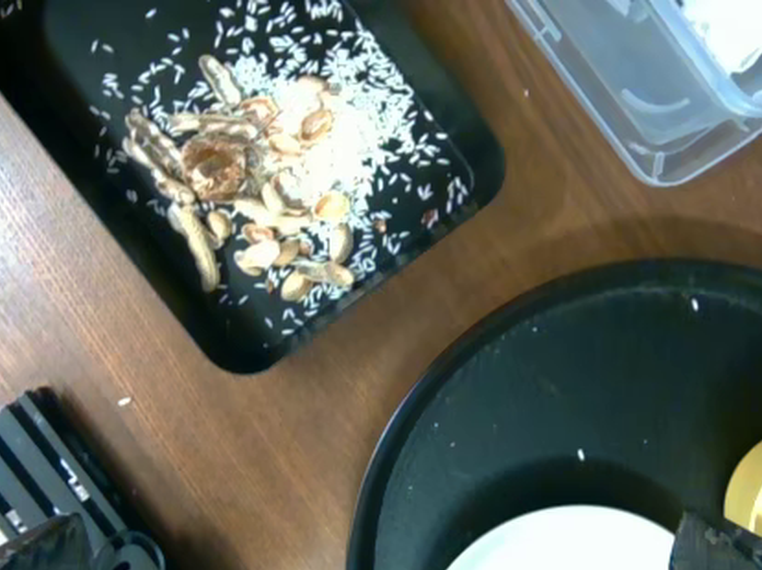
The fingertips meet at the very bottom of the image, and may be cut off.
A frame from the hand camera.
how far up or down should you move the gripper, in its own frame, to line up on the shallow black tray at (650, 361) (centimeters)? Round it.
Move the gripper 10cm down.
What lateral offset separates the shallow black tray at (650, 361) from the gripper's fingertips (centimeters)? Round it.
16cm right or so.
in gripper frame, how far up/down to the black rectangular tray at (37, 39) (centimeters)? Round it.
It's 7cm up.
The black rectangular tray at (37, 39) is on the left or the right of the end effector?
I'd say left.
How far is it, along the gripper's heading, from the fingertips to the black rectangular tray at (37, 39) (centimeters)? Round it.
31cm in the pointing direction.
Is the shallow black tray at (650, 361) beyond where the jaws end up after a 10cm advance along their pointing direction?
yep
